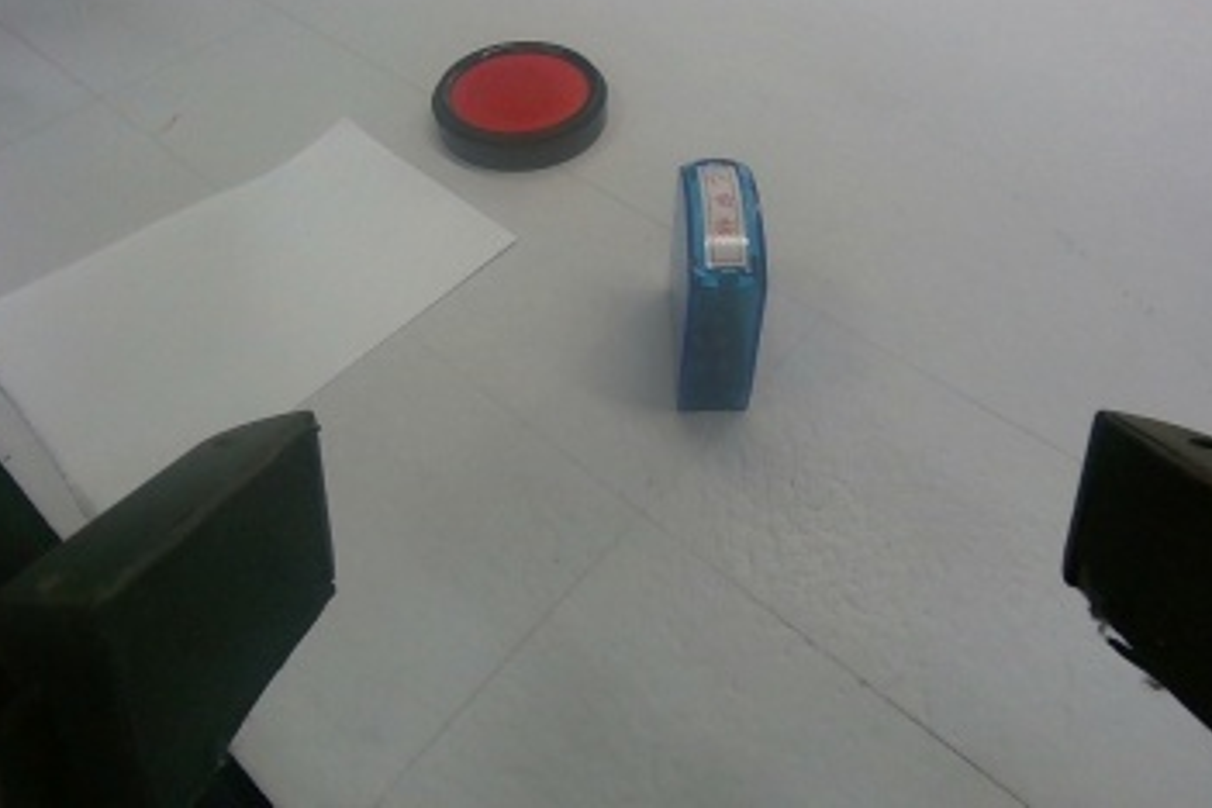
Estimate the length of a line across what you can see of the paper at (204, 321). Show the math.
Physical span: about 15.1 cm
Endpoints: (28, 416), (448, 191)
Span in pixels = sqrt((448 - 28)^2 + (416 - 191)^2) = 476 px
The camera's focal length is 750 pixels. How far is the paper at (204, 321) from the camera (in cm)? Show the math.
Depth = focal length * physical span / span in pixels = 750 * 15.1 / 476 = 23.8 cm
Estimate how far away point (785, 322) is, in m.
0.242
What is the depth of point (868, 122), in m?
0.301
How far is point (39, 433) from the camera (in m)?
0.222
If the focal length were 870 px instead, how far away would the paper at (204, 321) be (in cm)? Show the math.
Depth = focal length * physical span / span in pixels = 870 * 15.1 / 476 = 27.6 cm
